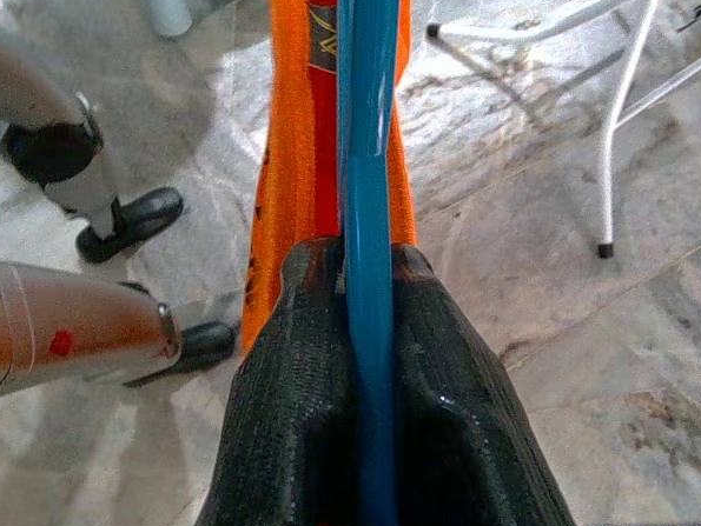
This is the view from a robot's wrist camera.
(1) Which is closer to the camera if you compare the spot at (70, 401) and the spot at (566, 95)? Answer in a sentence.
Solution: The spot at (70, 401) is nearer.
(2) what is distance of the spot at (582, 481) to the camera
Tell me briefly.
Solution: About 80.7 centimetres.
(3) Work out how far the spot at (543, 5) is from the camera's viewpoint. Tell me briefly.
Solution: 107.9 centimetres or so.
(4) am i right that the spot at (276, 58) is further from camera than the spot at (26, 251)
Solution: no
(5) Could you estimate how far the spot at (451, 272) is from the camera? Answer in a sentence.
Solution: Its depth is about 87.8 centimetres.
